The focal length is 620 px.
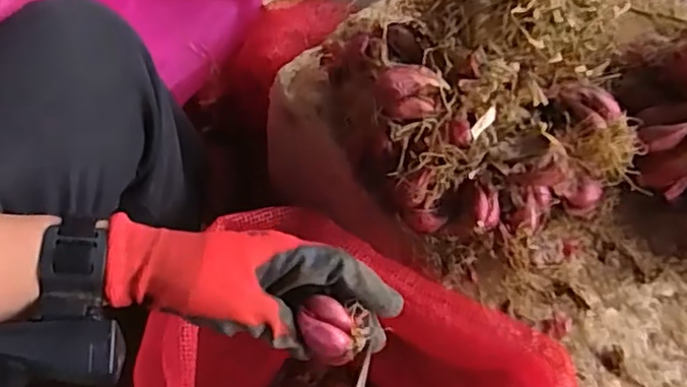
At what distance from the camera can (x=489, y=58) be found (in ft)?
1.604

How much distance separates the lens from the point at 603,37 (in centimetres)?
51.5

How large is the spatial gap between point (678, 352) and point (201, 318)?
38.8 cm

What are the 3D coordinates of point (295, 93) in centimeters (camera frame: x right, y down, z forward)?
(-5.0, -10.0, 62.4)

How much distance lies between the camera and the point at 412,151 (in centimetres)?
49.6

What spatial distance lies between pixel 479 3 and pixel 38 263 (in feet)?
1.187

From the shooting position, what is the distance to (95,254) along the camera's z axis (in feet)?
1.122

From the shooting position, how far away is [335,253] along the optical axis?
38.6 centimetres

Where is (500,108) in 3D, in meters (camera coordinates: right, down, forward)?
(0.120, -0.067, 0.513)

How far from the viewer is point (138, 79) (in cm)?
40.7

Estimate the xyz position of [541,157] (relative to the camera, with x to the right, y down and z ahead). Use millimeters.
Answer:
(142, -26, 488)

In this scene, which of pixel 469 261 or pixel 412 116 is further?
pixel 469 261

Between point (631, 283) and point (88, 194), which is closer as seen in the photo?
point (88, 194)

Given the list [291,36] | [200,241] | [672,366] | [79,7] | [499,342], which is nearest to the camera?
[200,241]

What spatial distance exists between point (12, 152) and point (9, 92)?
39 mm

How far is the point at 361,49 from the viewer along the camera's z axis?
1.662 feet

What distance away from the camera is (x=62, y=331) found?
0.332 metres

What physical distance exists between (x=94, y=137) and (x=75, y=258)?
0.310 ft

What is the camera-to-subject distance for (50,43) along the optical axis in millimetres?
382

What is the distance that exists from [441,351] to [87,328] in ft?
0.934

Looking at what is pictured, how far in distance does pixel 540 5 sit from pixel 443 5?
0.068 metres

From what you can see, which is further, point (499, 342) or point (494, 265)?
point (494, 265)

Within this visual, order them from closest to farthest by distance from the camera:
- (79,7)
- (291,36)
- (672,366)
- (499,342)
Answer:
(79,7)
(499,342)
(672,366)
(291,36)
